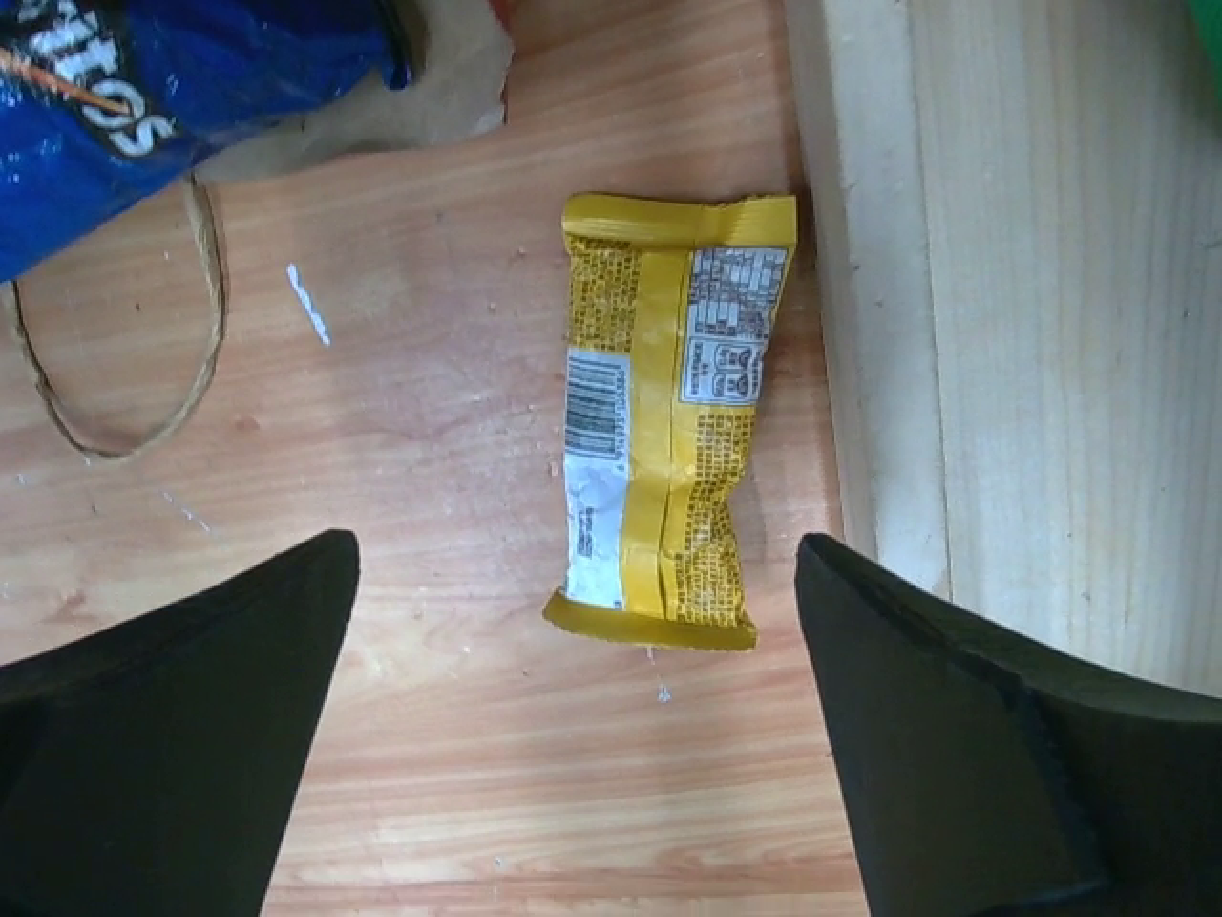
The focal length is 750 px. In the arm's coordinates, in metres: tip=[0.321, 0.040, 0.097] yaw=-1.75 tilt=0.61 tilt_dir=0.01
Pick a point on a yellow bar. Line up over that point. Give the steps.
Yellow bar: at (669, 440)
Going straight down, the gripper lands at: (611, 465)
Offset right in the picture ≈ 0.016 m
Offset up in the picture ≈ 0.008 m
Picture right, in the arm's axes = (cos(yaw), sin(yaw)) = (cos(-1.75), sin(-1.75)) = (-0.178, -0.984)
Picture up, in the arm's axes = (-sin(yaw), cos(yaw)) = (0.984, -0.178)
Move = offset right * picture right + offset up * picture up = 0.016 * (-0.178, -0.984) + 0.008 * (0.984, -0.178) = (0.005, -0.017) m
Goal = tip + move = (0.321, 0.040) + (0.005, -0.017) = (0.326, 0.023) m
Distance to move = sqrt(0.005^2 + (-0.017)^2) = 0.018 m
Lined up before the move (within 0.02 m)? 0.018 < 0.02, so yes
